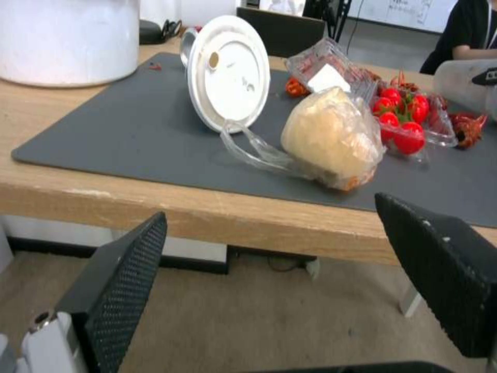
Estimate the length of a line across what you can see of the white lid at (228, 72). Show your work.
True size: about 8.7 cm
Endpoints: (187, 78), (268, 67)
Size in pixels = sqrt((268 - 187)^2 + (78 - 67)^2) = 82 px
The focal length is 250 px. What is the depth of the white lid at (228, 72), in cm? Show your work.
Distance = focal length * true size / size in pixels = 250 * 8.7 / 82 = 26.5 cm
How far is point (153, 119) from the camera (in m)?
0.29
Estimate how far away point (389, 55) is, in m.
2.61
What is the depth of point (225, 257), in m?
1.08
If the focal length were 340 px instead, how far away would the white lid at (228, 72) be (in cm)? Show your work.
Distance = focal length * true size / size in pixels = 340 * 8.7 / 82 = 36.1 cm
